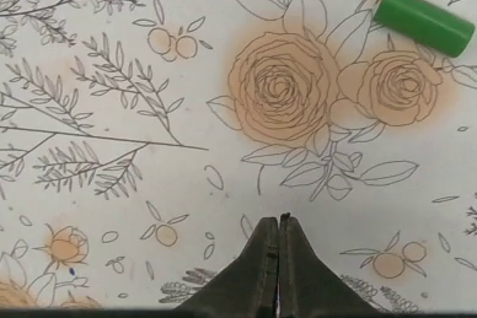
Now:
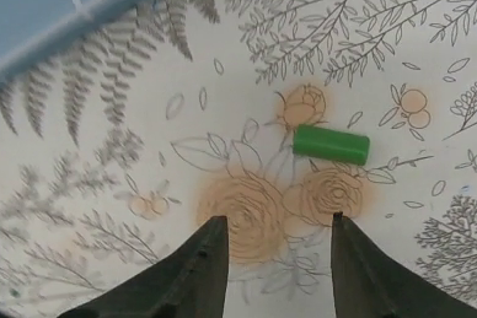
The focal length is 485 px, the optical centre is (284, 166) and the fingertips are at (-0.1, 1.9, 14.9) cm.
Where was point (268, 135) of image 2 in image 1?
out of view
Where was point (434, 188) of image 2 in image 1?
out of view
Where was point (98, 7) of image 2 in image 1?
out of view
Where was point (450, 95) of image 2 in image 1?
out of view
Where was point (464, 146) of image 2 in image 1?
out of view
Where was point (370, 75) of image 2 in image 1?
out of view
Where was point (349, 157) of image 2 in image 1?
[438, 43]
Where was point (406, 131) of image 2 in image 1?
out of view
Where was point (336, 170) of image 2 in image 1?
[416, 55]
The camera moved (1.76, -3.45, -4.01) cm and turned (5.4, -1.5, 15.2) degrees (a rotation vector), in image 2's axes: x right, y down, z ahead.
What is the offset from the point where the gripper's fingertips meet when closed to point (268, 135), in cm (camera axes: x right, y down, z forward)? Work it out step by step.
In image 1: out of view, so can't triangulate
Estimated depth ≈ 20.5 cm
Right of the camera = (x − centre x) × depth / focal length = (268 − 284) × 20.5 / 485 = -0.7 cm
Down from the camera = (y − centre y) × depth / focal length = (135 − 166) × 20.5 / 485 = -1.3 cm
From the fingertips = (right, down, depth) − fingertips = (-0.7, -1.3, 20.5) − (-0.1, 1.9, 14.9) = (-0.6, -3.2, 5.6) cm
Between the fingers? no
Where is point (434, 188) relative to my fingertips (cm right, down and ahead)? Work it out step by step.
In image 1: out of view, so can't triangulate
Estimated depth ≈ 20.0 cm
Right of the camera = (x − centre x) × depth / focal length = (434 − 284) × 20.0 / 485 = 6.2 cm
Down from the camera = (y − centre y) × depth / focal length = (188 − 166) × 20.0 / 485 = 0.9 cm
From the fingertips = (right, down, depth) − fingertips = (6.2, 0.9, 20.0) − (-0.1, 1.9, 14.9) = (6.3, -1.0, 5.1) cm
Between the fingers? no
